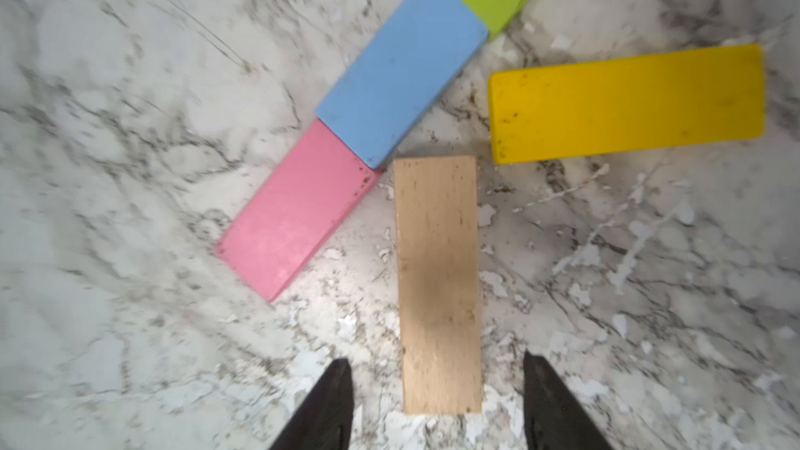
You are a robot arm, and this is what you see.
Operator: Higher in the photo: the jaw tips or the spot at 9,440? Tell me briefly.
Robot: The jaw tips are higher in the photo.
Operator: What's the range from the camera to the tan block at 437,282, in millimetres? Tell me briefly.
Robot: 127 mm from the camera.
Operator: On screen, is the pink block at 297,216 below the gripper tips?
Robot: No.
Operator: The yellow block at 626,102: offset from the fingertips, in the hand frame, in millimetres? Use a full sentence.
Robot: The move is 66 mm to the right, 55 mm up and 57 mm forward.
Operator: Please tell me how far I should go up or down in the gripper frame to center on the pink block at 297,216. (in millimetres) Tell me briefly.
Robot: Nudge it 21 mm up.
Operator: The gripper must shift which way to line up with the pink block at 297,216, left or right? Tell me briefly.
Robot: My answer: left.
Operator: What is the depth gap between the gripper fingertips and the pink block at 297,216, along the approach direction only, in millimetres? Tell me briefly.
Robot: 44 mm.
